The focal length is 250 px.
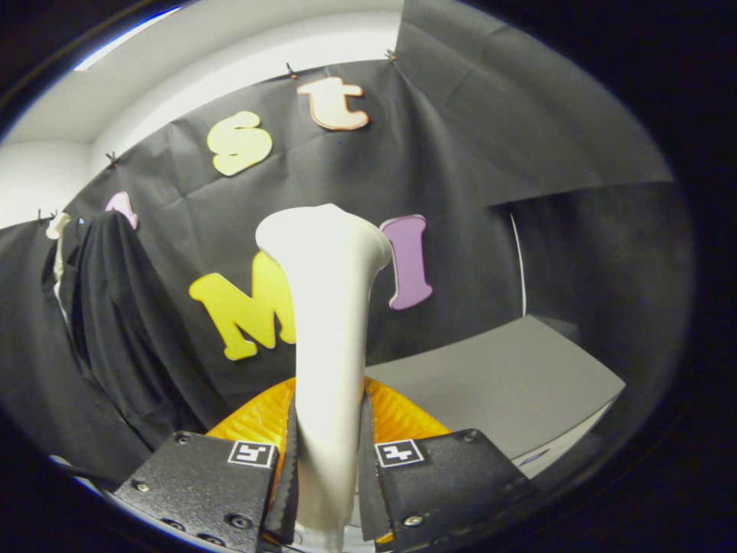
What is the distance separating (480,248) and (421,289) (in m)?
0.21

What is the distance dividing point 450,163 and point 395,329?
55.3cm

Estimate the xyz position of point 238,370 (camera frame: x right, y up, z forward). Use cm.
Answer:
(-41.1, -35.4, 66.6)

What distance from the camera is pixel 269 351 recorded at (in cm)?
66.5

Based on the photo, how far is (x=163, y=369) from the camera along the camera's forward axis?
232 millimetres

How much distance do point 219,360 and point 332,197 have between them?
678 millimetres

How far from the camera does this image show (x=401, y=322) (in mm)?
694

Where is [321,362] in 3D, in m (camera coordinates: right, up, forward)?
(-0.021, -0.047, 0.108)

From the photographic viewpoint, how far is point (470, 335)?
699 mm

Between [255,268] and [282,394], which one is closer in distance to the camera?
[282,394]

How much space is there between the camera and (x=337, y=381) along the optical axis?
0.10m

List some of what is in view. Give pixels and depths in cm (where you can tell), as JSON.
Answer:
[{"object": "dark garment", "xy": [129, 337], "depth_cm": 20.0}, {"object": "pale hanger", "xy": [58, 228]}, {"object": "white garment steamer", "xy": [328, 322]}]

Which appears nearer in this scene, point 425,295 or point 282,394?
point 282,394

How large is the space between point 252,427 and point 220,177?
2.470 feet

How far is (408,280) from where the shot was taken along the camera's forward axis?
2.202 ft

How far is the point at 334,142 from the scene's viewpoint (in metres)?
0.59

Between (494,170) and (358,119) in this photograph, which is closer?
(494,170)

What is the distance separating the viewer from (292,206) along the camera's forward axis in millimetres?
612
